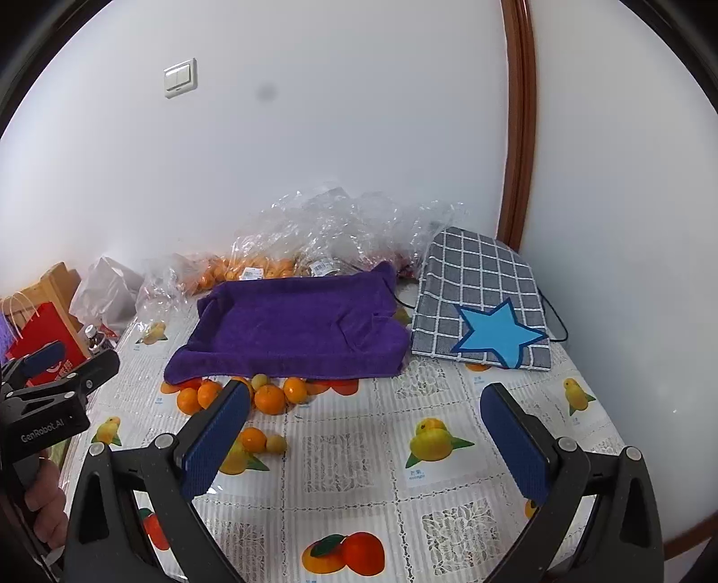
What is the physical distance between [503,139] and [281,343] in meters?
0.70

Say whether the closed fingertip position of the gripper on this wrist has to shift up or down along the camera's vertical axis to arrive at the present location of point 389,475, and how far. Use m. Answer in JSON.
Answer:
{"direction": "down", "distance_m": 0.155}

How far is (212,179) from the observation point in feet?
1.78

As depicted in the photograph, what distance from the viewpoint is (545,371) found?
36.0 centimetres

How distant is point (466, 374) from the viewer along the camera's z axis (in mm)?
380

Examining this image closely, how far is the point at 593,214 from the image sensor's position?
37.9cm

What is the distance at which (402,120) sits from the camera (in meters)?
0.52

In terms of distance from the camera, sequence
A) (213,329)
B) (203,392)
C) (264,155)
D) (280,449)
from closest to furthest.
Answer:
(280,449), (203,392), (213,329), (264,155)

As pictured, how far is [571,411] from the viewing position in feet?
0.98

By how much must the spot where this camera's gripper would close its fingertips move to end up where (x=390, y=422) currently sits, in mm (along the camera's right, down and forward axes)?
(31, 114, 197)

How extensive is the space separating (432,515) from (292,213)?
61.0 centimetres

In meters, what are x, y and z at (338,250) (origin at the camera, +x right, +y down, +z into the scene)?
(-0.057, -0.115, 0.575)

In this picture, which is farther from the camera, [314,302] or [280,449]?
[314,302]

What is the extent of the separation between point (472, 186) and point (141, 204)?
0.90 metres

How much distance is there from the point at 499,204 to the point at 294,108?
57.5 centimetres

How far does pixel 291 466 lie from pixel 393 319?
255mm

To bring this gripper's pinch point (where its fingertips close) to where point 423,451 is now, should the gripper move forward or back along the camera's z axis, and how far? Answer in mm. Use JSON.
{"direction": "forward", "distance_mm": 160}

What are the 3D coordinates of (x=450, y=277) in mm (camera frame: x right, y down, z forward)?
(163, -51, 508)

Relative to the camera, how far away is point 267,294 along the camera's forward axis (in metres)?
0.54

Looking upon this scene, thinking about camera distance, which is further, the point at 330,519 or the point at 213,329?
the point at 213,329

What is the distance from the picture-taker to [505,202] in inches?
24.97

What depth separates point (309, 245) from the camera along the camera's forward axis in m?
0.60

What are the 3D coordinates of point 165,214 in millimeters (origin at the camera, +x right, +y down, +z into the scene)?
(-530, -240, 565)

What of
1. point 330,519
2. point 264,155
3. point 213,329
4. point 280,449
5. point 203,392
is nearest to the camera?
point 330,519

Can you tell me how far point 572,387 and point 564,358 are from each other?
73 millimetres

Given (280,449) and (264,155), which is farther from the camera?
(264,155)

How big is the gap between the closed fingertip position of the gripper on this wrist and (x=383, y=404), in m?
0.24
